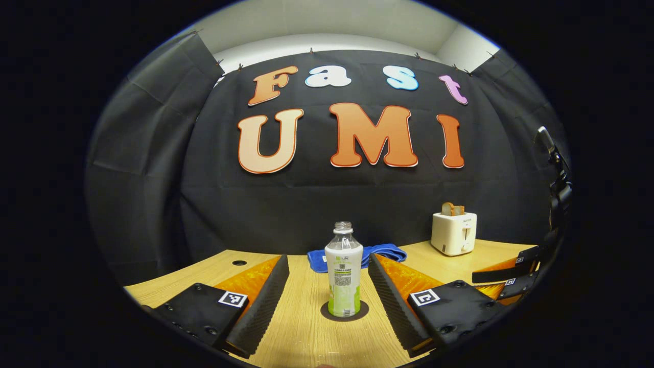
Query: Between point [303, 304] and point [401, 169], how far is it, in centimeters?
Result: Somewhere around 59.1 centimeters.
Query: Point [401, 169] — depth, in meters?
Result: Somewhere near 0.585 meters.
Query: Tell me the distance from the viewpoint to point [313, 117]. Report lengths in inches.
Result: Maybe 24.2 inches.
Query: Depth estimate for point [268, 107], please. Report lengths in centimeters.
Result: Roughly 65.6 centimeters from the viewpoint.
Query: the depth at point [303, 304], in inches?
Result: It's 10.0 inches away.
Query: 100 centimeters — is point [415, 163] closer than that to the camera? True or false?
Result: true
